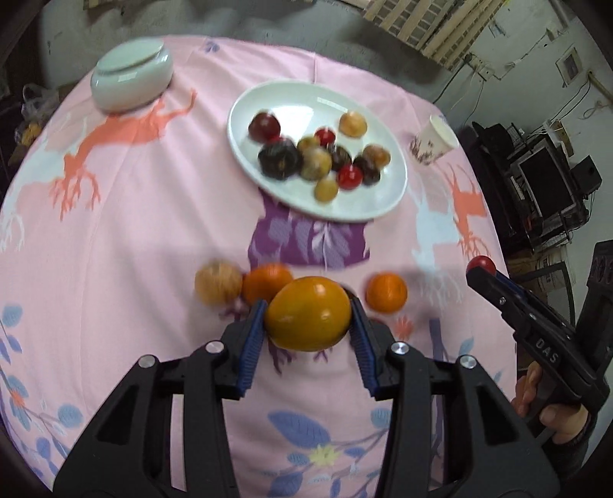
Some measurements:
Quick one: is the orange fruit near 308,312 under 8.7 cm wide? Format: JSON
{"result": true}
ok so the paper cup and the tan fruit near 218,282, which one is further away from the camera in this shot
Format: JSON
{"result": "paper cup"}
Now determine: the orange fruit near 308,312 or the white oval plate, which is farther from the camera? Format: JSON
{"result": "white oval plate"}
